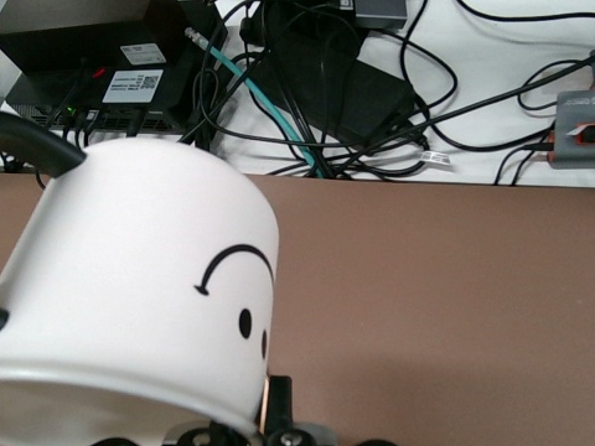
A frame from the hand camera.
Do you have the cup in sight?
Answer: yes
